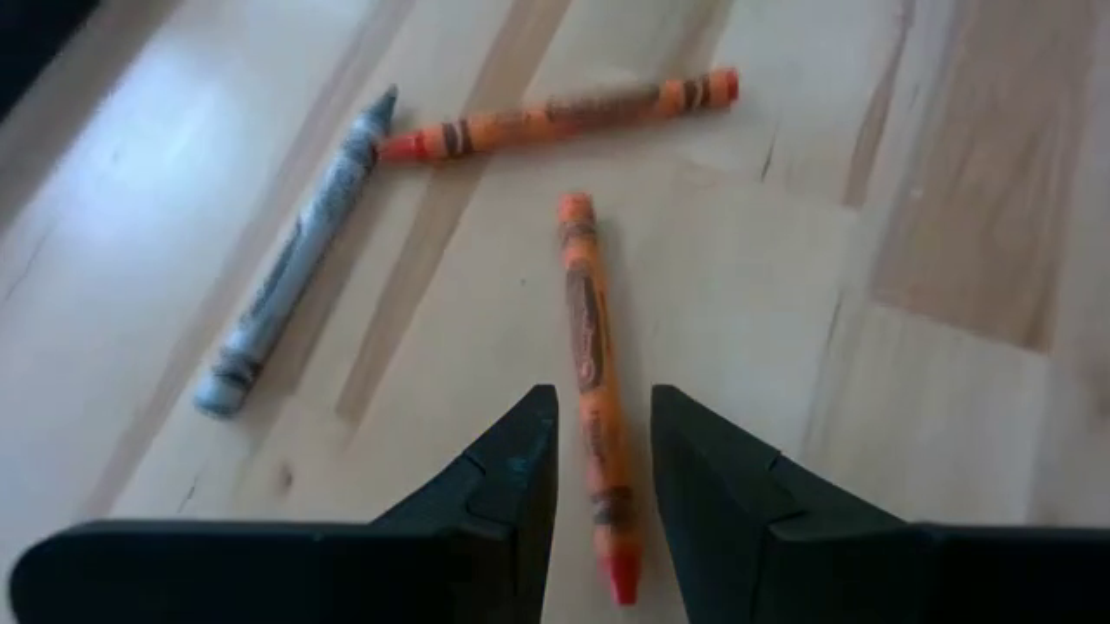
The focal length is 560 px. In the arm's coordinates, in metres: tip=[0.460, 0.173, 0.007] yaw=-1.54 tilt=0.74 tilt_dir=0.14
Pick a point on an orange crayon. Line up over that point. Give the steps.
Orange crayon: pixel (590, 354)
Where the gripper would land: (611, 421)
Offset right in the picture ~ -0.005 m
Offset up in the picture ~ 0.014 m
Picture right, in the arm's axes = (cos(yaw), sin(yaw)) = (cos(-1.54), sin(-1.54)) = (0.031, -1.000)
Picture up, in the arm's axes = (-sin(yaw), cos(yaw)) = (1.000, 0.031)
Move = offset right * picture right + offset up * picture up = -0.005 * (0.031, -1.000) + 0.014 * (1.000, 0.031) = (0.014, 0.005) m
New position = tip + move = (0.460, 0.173) + (0.014, 0.005) = (0.474, 0.178) m
Length of the move = sqrt(0.014**2 + 0.005**2) = 0.015 m
Lined up before the move (within 0.02 m)? 0.015 < 0.02, so yes
